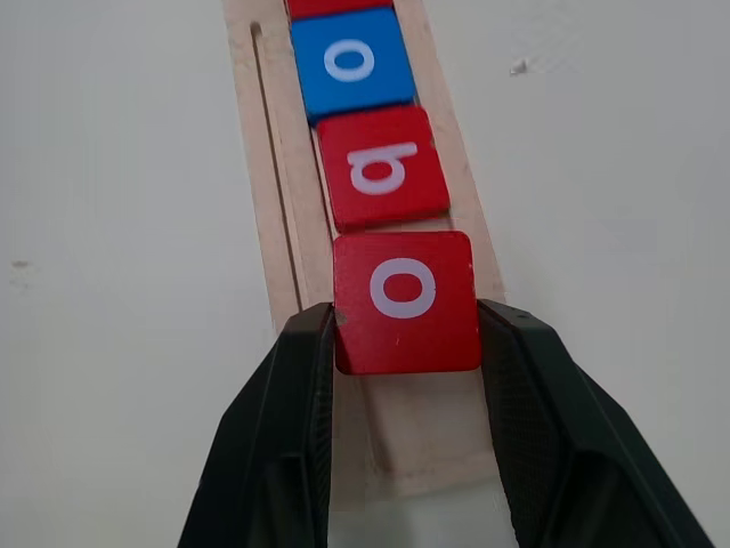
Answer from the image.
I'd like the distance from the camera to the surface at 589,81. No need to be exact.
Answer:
Close to 14 centimetres.
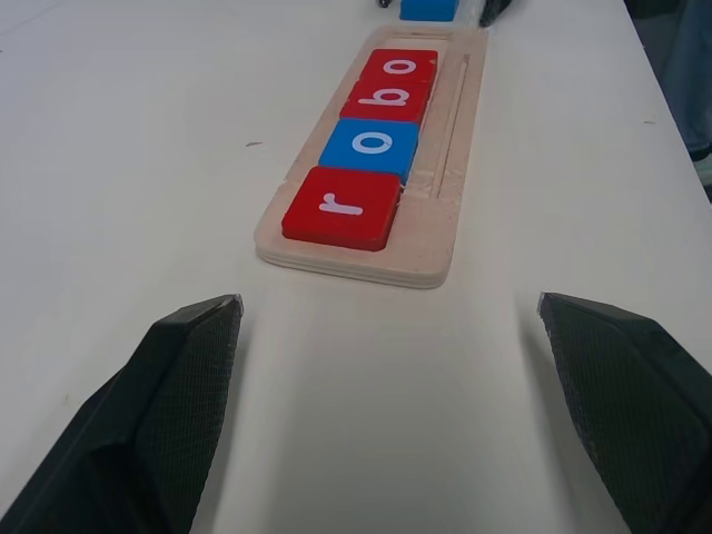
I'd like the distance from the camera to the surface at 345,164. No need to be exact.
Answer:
Close to 15 centimetres.
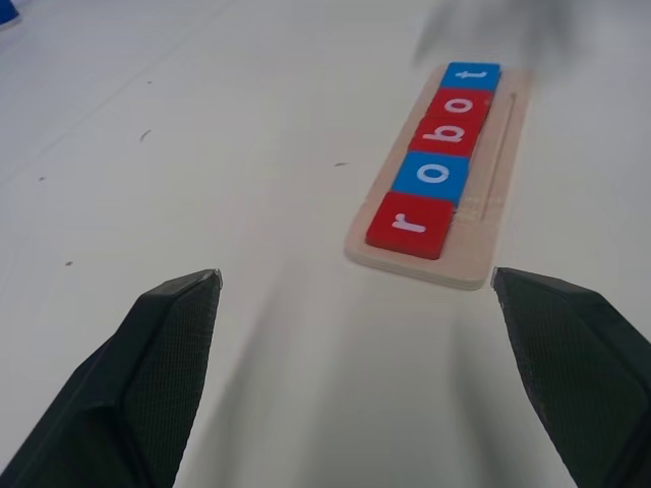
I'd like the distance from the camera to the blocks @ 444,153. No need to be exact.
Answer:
Close to 20 centimetres.
